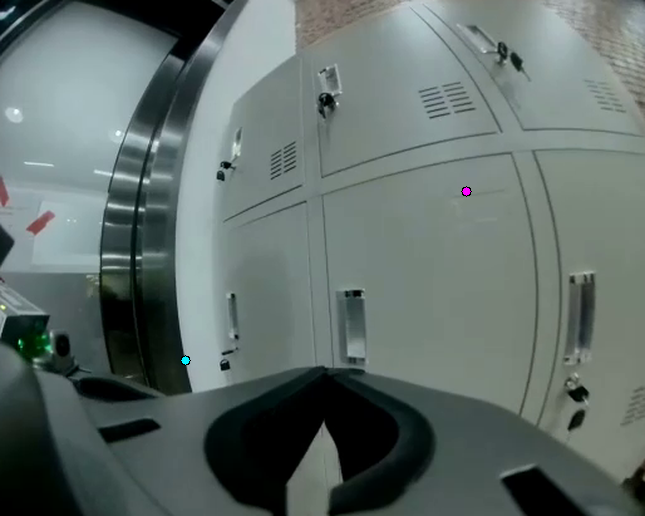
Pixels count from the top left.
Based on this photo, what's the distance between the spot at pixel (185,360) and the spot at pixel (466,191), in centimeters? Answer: 60 cm
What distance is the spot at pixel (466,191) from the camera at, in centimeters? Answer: 18 cm
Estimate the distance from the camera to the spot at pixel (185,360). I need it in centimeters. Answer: 35 cm
